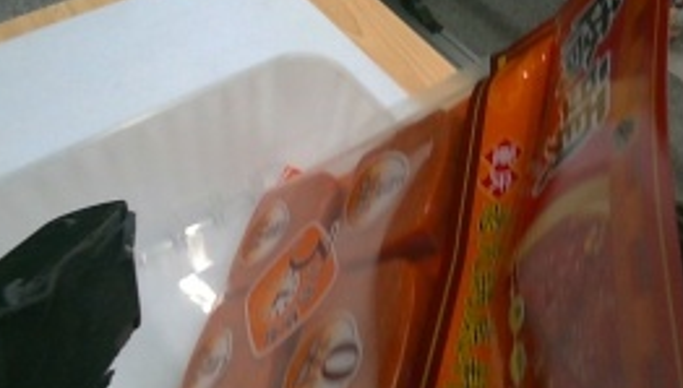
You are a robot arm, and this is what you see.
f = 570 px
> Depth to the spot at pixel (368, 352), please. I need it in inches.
6.8
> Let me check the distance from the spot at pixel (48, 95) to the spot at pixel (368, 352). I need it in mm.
288
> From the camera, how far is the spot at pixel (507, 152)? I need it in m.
0.185
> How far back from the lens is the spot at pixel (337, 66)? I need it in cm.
27.1
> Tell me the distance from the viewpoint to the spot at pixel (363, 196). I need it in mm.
227
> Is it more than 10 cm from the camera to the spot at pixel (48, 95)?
Yes.
